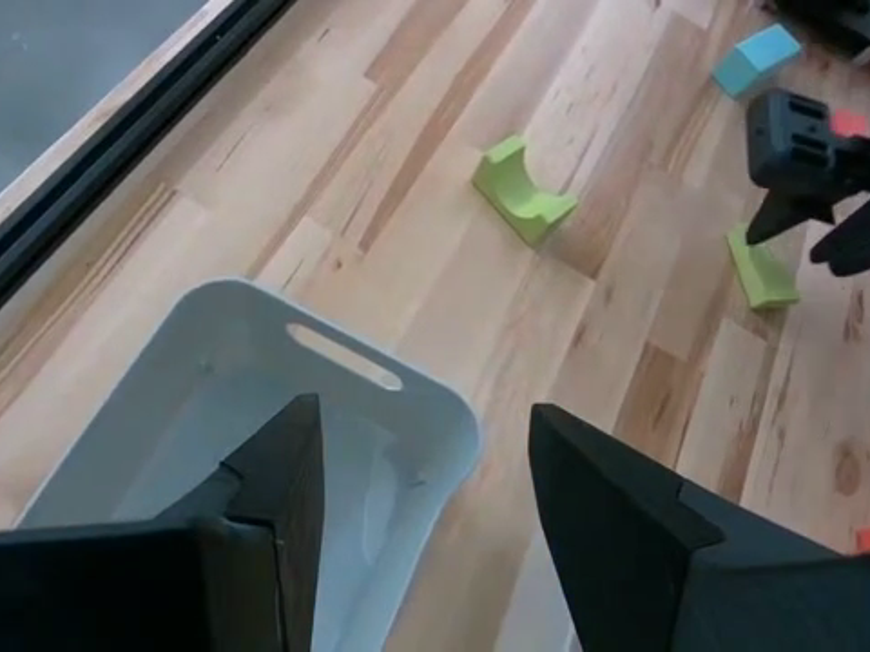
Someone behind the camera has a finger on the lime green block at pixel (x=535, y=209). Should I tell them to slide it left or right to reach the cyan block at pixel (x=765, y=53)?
right

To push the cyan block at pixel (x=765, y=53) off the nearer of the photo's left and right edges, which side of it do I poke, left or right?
left

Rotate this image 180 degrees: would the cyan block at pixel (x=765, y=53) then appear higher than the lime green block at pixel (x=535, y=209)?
no

